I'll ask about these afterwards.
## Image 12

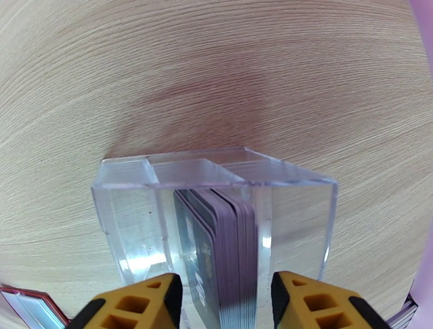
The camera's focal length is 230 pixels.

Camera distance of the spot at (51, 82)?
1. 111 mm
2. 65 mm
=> 1. 111 mm
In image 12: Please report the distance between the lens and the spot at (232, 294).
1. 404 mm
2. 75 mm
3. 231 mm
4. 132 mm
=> 2. 75 mm
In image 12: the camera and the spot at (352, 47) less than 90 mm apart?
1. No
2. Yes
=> 1. No
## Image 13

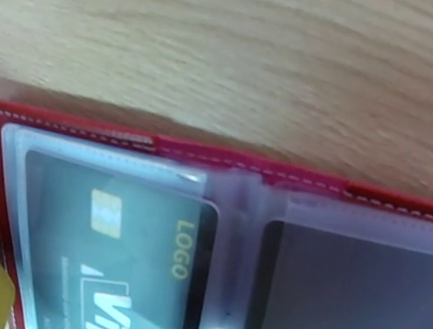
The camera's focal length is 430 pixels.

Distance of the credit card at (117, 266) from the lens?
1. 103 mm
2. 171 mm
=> 1. 103 mm
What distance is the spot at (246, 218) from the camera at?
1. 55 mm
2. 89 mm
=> 2. 89 mm
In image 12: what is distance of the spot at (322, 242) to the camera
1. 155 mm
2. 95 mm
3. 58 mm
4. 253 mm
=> 1. 155 mm
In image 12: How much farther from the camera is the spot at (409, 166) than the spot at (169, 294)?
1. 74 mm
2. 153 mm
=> 1. 74 mm
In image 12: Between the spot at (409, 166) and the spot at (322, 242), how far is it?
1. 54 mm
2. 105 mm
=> 2. 105 mm
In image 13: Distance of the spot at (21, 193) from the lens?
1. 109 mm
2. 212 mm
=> 1. 109 mm
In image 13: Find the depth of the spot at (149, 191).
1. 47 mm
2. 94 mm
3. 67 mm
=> 2. 94 mm
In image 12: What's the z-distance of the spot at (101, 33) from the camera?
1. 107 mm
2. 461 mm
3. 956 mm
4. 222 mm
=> 1. 107 mm
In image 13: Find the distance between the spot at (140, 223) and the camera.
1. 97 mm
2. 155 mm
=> 1. 97 mm
